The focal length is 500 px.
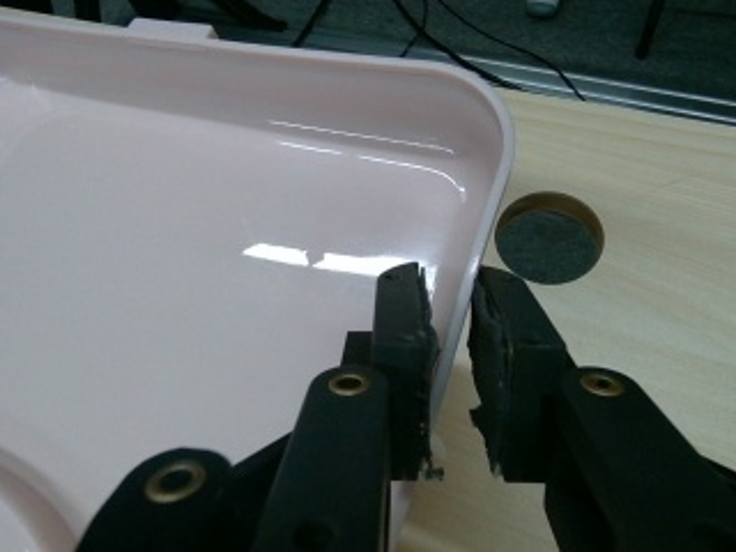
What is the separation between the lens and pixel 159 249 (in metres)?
0.20

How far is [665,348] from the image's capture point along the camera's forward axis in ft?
0.65

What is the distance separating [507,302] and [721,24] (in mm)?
1293

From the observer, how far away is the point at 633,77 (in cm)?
100.3

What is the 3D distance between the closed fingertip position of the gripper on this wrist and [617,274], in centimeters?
14.0

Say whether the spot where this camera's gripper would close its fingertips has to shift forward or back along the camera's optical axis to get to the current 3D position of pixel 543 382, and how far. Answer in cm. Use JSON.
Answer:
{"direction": "back", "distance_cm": 3.8}

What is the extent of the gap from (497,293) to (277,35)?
4.473 ft

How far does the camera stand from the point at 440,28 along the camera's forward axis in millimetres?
1183

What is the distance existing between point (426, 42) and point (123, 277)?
114.5 cm

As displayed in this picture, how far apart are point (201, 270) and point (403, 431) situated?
0.14 metres

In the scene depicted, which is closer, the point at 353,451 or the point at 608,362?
the point at 353,451

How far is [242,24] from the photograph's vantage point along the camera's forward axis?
129.8 cm

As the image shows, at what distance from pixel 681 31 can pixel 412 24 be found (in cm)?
60.0

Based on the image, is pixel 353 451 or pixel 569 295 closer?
pixel 353 451

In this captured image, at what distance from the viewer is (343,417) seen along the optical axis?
0.07 metres

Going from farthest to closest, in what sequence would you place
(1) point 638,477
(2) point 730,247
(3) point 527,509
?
(2) point 730,247 > (3) point 527,509 > (1) point 638,477

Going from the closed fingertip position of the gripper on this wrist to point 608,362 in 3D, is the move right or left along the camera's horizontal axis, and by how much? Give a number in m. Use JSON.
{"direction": "right", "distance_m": 0.083}

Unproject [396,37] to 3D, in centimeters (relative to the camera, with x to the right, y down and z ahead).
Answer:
(7.1, -57.5, 120.1)

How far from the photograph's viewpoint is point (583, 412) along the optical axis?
6.3cm

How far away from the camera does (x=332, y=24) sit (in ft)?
4.17

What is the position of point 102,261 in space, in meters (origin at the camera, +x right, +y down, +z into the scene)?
(-0.102, -0.006, 0.200)

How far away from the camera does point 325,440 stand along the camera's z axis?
6.1 centimetres

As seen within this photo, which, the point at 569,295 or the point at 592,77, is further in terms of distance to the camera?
the point at 592,77

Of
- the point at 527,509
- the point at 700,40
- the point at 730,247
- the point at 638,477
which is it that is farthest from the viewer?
the point at 700,40

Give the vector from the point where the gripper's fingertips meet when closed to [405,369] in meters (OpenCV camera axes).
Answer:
(-0.010, 0.008, -0.033)

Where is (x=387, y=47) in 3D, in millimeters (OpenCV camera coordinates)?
(49, -549, 1194)

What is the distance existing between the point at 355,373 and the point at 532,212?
7.82 inches
